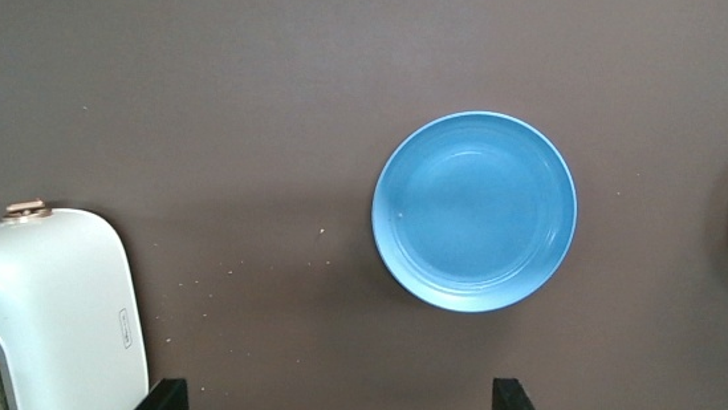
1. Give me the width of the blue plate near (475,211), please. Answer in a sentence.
The blue plate near (475,211) measures 19.9 cm across.
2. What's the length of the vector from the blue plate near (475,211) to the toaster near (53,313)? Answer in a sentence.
In the real scene, the blue plate near (475,211) and the toaster near (53,313) are separated by 37.4 cm, point to point.
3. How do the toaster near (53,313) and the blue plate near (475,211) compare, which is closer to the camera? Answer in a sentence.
Looking at the toaster near (53,313) and the blue plate near (475,211), the camera sits closer to the toaster.
